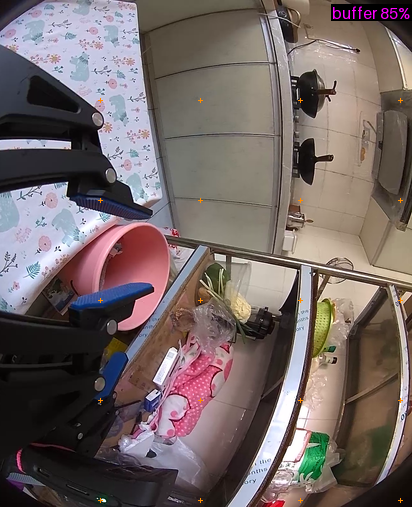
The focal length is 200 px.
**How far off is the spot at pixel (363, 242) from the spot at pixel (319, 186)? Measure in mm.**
630

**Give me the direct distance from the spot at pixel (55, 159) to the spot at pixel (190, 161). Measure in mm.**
1117

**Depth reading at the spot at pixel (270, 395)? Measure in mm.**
477

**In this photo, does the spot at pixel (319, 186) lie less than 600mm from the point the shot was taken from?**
no

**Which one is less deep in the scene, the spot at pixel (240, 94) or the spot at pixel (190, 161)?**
spot at pixel (240, 94)

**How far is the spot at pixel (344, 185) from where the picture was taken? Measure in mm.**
1158

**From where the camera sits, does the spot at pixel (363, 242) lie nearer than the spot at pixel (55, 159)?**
no

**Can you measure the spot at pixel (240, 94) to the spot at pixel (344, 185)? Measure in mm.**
1097

